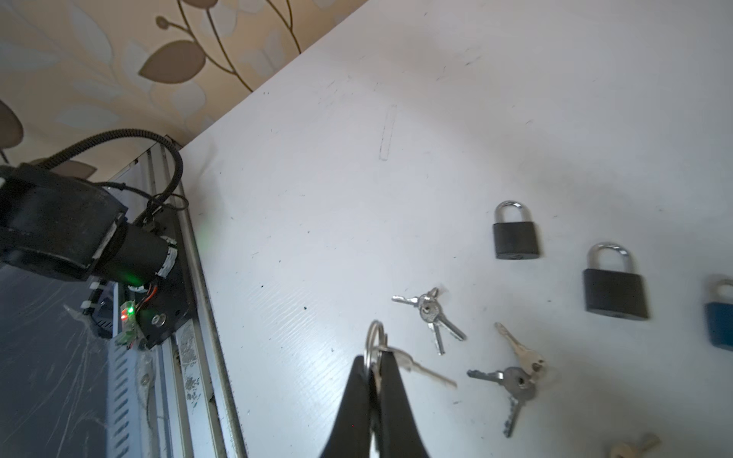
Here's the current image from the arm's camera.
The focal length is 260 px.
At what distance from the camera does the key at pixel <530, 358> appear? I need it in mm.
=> 183 millimetres.
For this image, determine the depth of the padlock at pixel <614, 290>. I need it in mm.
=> 177 millimetres.
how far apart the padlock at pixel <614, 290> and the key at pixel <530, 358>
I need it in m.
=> 0.072 metres.
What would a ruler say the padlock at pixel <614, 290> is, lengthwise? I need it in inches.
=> 2.2 inches.
